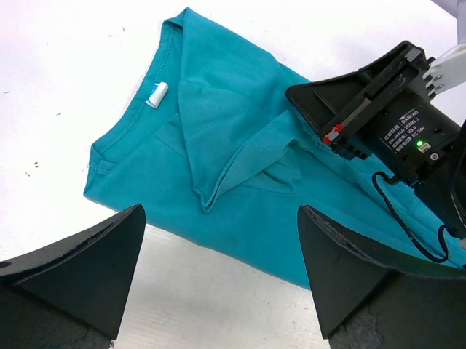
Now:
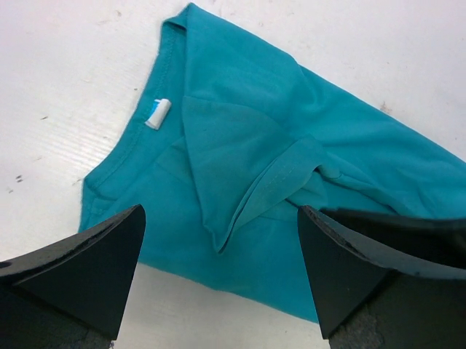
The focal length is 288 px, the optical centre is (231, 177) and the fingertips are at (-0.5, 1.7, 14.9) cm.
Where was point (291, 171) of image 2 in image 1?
[268, 144]
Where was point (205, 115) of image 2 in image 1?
[197, 97]
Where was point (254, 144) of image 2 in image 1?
[238, 121]
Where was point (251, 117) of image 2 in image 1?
[236, 100]
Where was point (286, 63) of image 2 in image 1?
[266, 59]
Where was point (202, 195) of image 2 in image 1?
[192, 163]
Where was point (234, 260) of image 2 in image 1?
[219, 220]
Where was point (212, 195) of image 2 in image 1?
[201, 163]
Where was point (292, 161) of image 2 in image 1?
[268, 135]
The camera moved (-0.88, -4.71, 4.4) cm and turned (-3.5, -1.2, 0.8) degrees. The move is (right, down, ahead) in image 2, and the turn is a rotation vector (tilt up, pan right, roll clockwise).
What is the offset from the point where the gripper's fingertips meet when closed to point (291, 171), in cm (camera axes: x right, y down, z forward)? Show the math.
Same point in image 1: (268, 144)
Lens distortion: small
Without the rotation = (268, 144) rotated by (3.5, 1.2, -0.8) degrees = (274, 125)
Parallax in y = 125 - 171 = -46 px
Pixels from centre = 125 - 177 = -52 px
Depth = (focal length * move down - pixels from centre * move ahead) / parallax = (288 * (-4.71) - (-52) * 4.4) / (-46) = (-1356.48 - (-228.8)) / (-46) = -1127.68 / (-46) = 24.5 cm
Right of the camera = (x - centre x) * depth / focal length = (291 - 231) * 24.5 / 288 = 5.1 cm
Down from the camera = (y - centre y) * depth / focal length = (171 - 177) * 24.5 / 288 = -0.5 cm
Offset = (right, down, depth) - fingertips = (5.1, -0.5, 24.5) - (-0.5, 1.7, 14.9) = (5.6, -2.2, 9.6) cm
Would the fingertips close on that exact spot? no
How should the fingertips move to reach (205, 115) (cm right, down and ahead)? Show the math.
Same point in image 1: (197, 97)
Lens distortion: small
Without the rotation = (197, 97) rotated by (3.5, 1.2, -0.8) degrees = (201, 78)
Parallax in y = 78 - 115 = -37 px
Pixels from centre = 78 - 177 = -99 px
Depth = (focal length * move down - pixels from centre * move ahead) / parallax = (288 * (-4.71) - (-99) * 4.4) / (-37) = (-1356.48 - (-435.6)) / (-37) = -920.88 / (-37) = 24.9 cm
Right of the camera = (x - centre x) * depth / focal length = (205 - 231) * 24.9 / 288 = -2.2 cm
Down from the camera = (y - centre y) * depth / focal length = (115 - 177) * 24.9 / 288 = -5.4 cm
Offset = (right, down, depth) - fingertips = (-2.2, -5.4, 24.9) - (-0.5, 1.7, 14.9) = (-1.7, -7.1, 10.0) cm
Would the fingertips close on that exact spot? no
